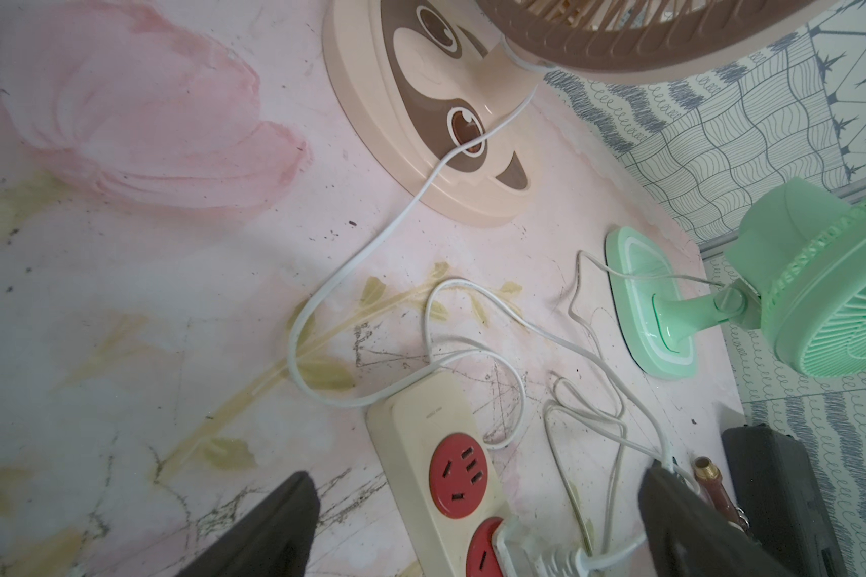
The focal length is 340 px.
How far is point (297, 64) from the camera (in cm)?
22.1
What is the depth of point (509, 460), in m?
0.239
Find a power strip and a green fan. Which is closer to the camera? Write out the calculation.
Power strip: at (423, 431), depth ≈ 17.2 cm
Green fan: at (853, 287), depth ≈ 26.2 cm
Compare the depths: 17.2 < 26.2
Closer: power strip
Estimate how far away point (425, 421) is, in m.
0.174
